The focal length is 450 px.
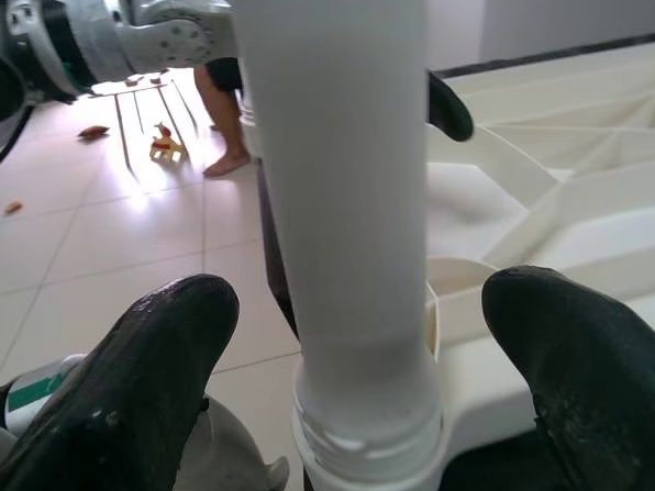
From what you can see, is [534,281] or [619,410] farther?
[534,281]

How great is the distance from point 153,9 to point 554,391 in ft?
0.917

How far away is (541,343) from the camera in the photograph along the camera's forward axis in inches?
3.24

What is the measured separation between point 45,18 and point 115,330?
0.875ft

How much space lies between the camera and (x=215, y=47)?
0.914ft

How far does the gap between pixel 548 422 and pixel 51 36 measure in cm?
31.5

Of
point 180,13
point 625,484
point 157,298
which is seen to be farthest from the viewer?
point 180,13

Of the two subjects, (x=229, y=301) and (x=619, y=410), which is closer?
(x=619, y=410)

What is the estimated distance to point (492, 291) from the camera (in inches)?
3.97

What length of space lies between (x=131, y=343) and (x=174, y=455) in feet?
0.066

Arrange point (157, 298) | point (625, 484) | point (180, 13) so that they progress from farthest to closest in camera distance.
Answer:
point (180, 13) → point (157, 298) → point (625, 484)

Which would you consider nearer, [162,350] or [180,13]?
[162,350]

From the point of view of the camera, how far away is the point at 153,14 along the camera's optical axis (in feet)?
0.848

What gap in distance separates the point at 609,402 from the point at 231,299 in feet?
0.244

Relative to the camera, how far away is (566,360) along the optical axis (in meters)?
0.074

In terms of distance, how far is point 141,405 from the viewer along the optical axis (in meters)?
0.065

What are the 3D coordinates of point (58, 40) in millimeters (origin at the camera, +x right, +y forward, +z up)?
(-161, 263, 123)

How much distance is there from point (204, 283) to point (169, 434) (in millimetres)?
32

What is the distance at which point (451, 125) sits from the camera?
0.894 ft

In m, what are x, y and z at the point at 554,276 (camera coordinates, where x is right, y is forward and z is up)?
(0.045, 0.088, -0.006)

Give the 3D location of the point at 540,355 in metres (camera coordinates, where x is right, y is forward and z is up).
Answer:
(0.039, 0.082, -0.020)

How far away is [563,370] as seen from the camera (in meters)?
0.074

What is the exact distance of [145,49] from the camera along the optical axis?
27.1 cm
